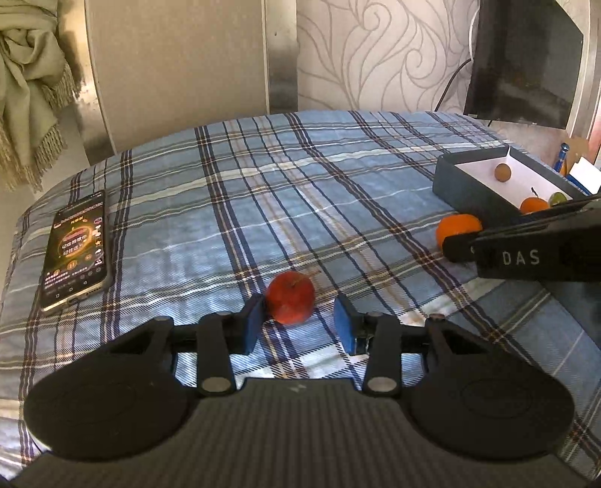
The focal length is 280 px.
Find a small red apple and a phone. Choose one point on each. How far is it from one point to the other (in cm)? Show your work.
Small red apple: at (291, 292), depth: about 15.1 cm
Phone: at (76, 270), depth: about 18.0 cm
Difference across the image: about 18.4 cm
Depth difference = 18.0 - 15.1 = 2.9 cm
Straight-line distance = sqrt(difference across the image^2 + depth difference^2) = sqrt(18.4^2 + 2.9^2) = 18.6 cm
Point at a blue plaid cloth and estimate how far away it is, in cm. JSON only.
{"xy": [216, 209], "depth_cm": 24.8}
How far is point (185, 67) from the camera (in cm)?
36.3
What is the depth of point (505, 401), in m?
0.041
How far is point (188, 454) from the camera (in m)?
0.037
